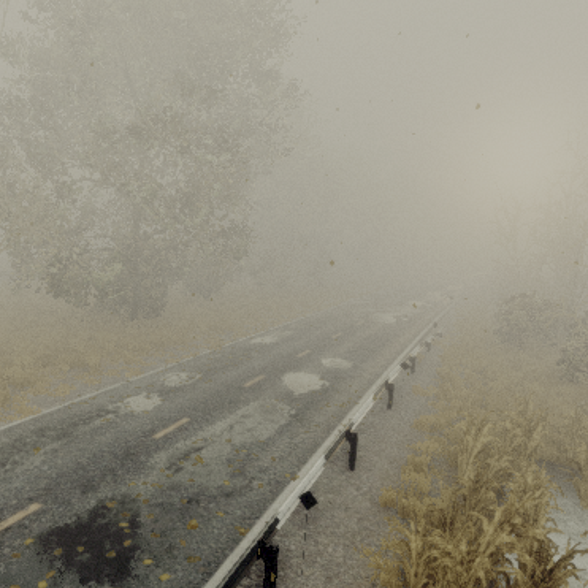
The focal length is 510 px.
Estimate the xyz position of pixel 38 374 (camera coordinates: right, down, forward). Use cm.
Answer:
(-896, 285, 1693)

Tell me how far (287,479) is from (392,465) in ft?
9.97

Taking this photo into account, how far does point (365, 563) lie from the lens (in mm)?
8759

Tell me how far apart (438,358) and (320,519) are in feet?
53.2

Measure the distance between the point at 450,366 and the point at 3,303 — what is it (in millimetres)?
24945

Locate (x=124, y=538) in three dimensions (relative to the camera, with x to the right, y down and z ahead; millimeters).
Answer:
(-2834, 4060, 8186)

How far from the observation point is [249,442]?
12.5 m

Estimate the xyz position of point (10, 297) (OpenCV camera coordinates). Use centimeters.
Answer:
(-1769, 22, 2989)

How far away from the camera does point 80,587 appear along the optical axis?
22.9 feet

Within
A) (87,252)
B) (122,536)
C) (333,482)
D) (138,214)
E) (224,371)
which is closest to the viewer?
(122,536)

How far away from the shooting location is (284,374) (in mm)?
18665

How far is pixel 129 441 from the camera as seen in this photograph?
1174cm

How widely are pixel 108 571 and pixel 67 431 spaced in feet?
17.8

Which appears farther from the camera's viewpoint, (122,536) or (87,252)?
(87,252)

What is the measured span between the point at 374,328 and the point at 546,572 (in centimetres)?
2294

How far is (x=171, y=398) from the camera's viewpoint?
15002 mm

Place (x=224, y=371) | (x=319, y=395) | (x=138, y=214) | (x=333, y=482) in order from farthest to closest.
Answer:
1. (x=138, y=214)
2. (x=224, y=371)
3. (x=319, y=395)
4. (x=333, y=482)

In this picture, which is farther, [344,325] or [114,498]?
[344,325]

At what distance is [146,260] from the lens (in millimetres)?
25807

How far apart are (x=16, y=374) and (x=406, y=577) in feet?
42.1

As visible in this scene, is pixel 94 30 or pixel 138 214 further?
pixel 138 214
